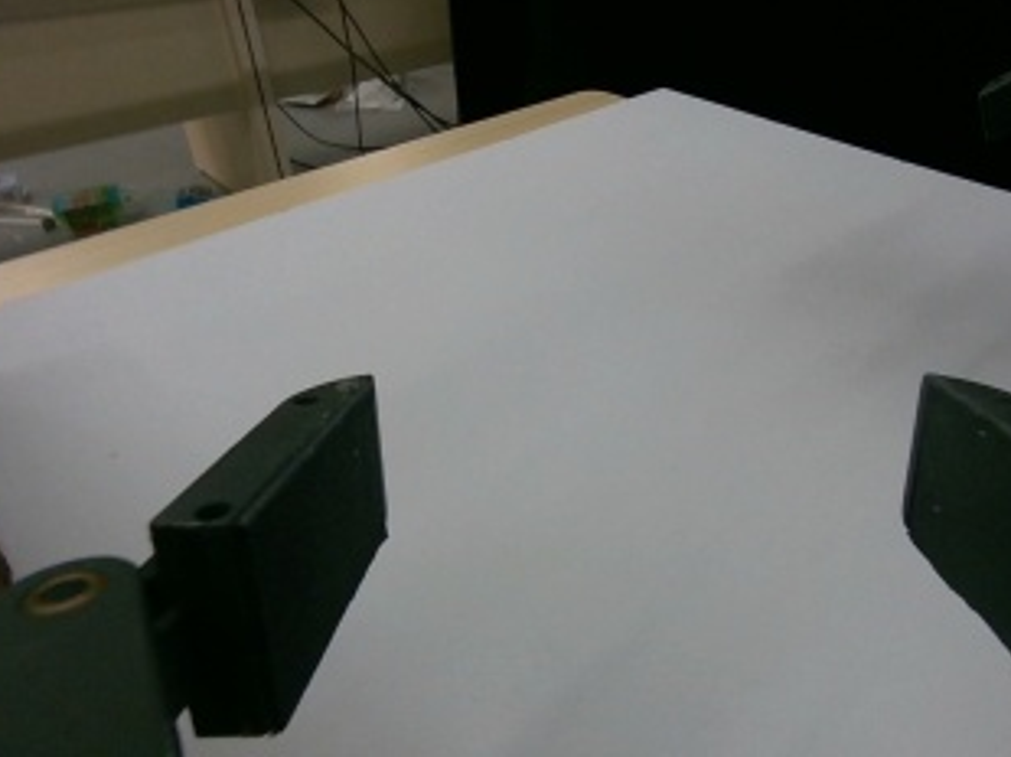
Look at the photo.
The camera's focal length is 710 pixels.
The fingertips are 5.6 inches off the work surface.
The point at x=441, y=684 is 0.0 inches above the work surface.
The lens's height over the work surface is 8.5 inches.
